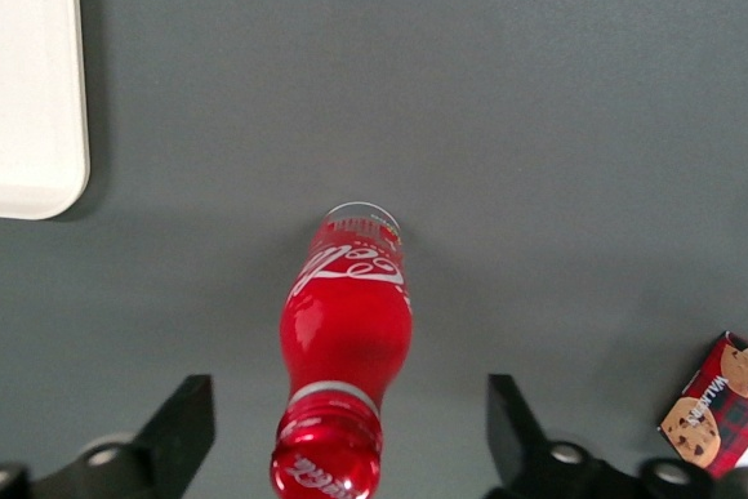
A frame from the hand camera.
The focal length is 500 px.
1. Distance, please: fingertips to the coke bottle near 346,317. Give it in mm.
Something like 25 millimeters.
